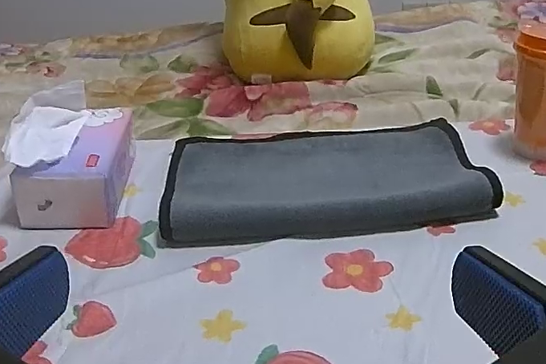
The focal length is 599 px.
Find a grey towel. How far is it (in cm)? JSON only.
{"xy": [324, 185], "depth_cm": 54.6}
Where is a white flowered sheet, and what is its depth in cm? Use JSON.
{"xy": [299, 305], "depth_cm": 41.4}
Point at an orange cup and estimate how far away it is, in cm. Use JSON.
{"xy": [544, 93], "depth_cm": 57.4}
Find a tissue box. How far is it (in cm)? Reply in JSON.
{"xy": [71, 169], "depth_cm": 50.2}
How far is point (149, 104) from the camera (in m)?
0.850
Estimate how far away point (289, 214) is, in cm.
49.7
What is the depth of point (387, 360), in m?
0.357
